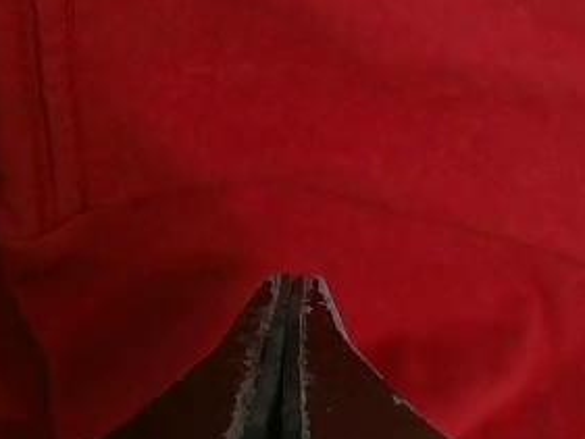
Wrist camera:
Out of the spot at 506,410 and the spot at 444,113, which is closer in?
spot at 444,113
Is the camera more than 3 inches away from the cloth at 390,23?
yes
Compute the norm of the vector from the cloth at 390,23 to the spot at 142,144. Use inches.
2.4
